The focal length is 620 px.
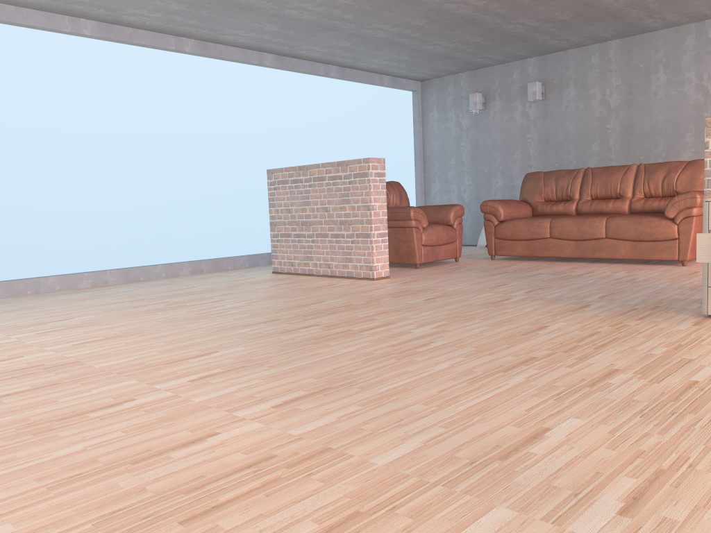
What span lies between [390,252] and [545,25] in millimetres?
2934

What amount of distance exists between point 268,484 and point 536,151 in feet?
24.2

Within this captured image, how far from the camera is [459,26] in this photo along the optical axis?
21.1 feet

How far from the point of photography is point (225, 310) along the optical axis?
4.07m

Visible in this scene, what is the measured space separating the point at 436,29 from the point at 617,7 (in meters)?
1.77

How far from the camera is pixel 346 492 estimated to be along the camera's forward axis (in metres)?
1.41

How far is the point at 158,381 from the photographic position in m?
2.41

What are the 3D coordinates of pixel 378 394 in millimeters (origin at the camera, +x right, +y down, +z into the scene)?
(78, 441, 2121)

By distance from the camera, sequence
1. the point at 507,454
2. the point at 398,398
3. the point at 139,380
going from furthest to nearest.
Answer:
the point at 139,380 → the point at 398,398 → the point at 507,454

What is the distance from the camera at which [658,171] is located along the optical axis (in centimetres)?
616

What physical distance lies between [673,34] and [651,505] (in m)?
6.98

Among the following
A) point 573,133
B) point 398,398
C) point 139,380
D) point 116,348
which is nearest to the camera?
point 398,398

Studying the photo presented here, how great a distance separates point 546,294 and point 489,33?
3.78 metres

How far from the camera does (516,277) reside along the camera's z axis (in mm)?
5153

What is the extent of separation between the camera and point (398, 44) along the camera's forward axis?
23.1 feet

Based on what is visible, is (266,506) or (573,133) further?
(573,133)

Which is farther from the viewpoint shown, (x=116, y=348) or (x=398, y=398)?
(x=116, y=348)

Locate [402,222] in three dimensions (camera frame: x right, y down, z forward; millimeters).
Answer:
(465, -438, 6115)

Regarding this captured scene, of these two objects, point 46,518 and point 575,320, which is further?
point 575,320

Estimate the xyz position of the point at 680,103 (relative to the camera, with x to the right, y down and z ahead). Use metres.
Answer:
(3.62, -1.81, 6.85)

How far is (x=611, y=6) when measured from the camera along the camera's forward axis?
598 centimetres

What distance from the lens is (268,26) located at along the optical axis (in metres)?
6.15

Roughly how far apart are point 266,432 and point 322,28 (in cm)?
534
